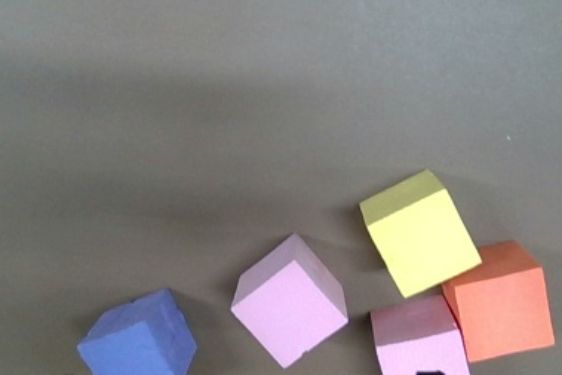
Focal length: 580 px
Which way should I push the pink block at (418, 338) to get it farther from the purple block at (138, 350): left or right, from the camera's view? right
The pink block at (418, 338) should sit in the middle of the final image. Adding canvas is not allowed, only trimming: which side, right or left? left
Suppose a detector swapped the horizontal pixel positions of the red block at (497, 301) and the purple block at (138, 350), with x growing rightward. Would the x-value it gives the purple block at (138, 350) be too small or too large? too large
